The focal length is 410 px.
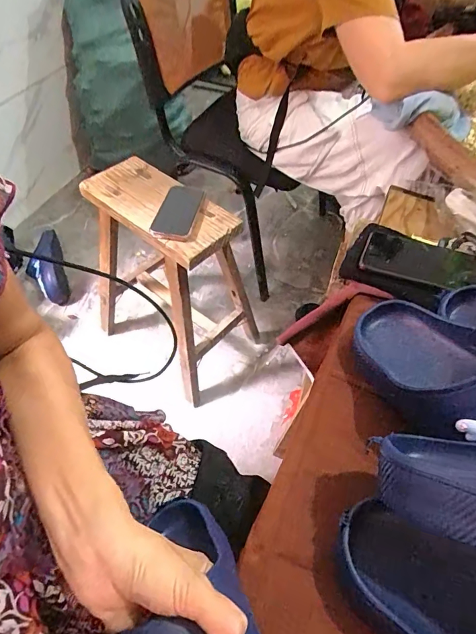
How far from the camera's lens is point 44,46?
154.0cm

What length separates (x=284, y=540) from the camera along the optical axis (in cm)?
36.1

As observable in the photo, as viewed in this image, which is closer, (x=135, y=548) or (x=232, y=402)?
(x=135, y=548)

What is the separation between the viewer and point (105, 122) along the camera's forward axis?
5.532 ft

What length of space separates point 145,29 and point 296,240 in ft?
2.882

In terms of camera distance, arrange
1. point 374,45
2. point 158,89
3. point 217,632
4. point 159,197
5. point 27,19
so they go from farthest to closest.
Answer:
point 27,19
point 158,89
point 159,197
point 374,45
point 217,632

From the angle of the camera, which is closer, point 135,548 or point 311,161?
point 135,548

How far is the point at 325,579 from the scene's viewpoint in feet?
1.106

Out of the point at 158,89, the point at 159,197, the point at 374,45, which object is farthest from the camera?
the point at 158,89

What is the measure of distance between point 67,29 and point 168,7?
0.470 m

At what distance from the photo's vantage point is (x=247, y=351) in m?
1.275

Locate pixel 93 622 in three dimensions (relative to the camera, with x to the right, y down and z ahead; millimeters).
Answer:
(-133, 282, 373)

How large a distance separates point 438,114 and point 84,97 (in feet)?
4.846

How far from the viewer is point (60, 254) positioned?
1.476m

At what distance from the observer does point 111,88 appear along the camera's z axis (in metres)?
1.551

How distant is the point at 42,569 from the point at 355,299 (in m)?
0.440

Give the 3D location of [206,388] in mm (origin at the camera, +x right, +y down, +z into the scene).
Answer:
(-93, 208, 1178)

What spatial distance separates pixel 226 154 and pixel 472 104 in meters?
0.636

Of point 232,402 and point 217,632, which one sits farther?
point 232,402

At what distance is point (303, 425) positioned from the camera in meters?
0.432

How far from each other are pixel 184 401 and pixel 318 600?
0.785m

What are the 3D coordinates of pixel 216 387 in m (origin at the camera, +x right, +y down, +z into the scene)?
(-0.062, 0.209, 1.193)

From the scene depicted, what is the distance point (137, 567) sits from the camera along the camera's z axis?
24.0 cm
